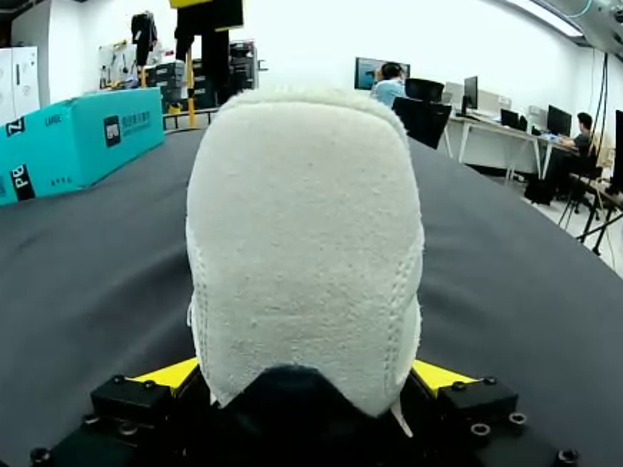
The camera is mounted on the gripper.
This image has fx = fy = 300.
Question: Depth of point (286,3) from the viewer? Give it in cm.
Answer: 250.1 cm or so.

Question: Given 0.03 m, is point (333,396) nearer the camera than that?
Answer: no

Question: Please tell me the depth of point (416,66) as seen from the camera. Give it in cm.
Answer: 289.8 cm.

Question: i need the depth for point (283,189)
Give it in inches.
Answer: 2.5 in.

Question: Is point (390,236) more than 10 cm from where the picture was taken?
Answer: no

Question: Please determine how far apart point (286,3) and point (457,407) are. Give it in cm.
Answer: approx 349.4 cm

